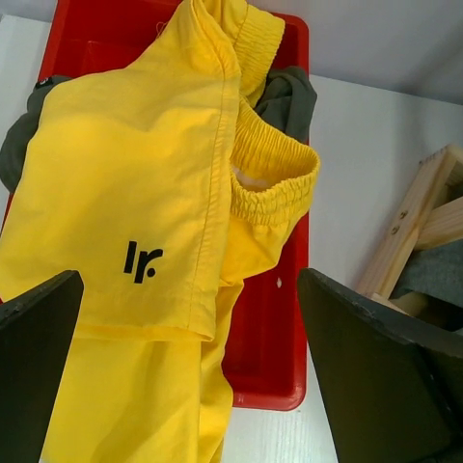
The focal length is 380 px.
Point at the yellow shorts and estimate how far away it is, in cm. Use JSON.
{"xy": [141, 193], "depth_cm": 30.4}
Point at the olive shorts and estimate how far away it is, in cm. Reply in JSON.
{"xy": [290, 96], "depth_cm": 38.4}
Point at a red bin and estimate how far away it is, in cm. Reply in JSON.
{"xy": [266, 357], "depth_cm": 39.3}
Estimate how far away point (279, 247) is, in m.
0.348
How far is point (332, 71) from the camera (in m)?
0.520
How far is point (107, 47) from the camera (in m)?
0.488
